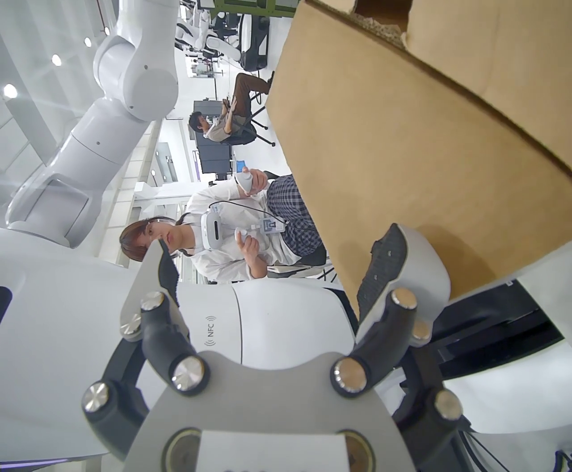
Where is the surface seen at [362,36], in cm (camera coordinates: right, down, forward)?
(5.6, -12.7, 13.4)

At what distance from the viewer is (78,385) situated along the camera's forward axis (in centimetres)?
17.9

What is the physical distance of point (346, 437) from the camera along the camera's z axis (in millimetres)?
47

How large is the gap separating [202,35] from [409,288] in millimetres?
3280

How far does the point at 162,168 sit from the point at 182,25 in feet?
12.814

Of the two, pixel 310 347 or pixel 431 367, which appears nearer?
pixel 431 367

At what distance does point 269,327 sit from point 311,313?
0.079m

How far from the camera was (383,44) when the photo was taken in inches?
4.72

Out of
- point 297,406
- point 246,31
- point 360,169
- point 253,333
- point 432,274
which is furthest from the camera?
point 246,31

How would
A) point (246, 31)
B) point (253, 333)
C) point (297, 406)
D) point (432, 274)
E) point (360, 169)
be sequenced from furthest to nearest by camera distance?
point (246, 31) > point (253, 333) > point (360, 169) > point (432, 274) > point (297, 406)

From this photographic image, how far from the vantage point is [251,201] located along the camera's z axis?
98.9cm

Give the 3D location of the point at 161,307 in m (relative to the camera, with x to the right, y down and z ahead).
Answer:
(-0.043, 0.029, 0.075)

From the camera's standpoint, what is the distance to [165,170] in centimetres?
556.8

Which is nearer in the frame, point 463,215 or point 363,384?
point 363,384

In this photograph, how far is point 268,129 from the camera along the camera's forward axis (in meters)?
2.975

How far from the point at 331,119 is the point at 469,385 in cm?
68.1

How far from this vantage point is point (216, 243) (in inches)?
36.48

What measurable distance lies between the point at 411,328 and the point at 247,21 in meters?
3.355

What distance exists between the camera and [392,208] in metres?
0.114

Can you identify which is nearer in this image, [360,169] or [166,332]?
[166,332]

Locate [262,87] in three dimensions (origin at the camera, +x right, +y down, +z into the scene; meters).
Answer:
(-0.197, -1.605, 2.406)

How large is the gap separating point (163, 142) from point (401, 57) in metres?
6.381

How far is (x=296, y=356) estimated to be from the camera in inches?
11.23
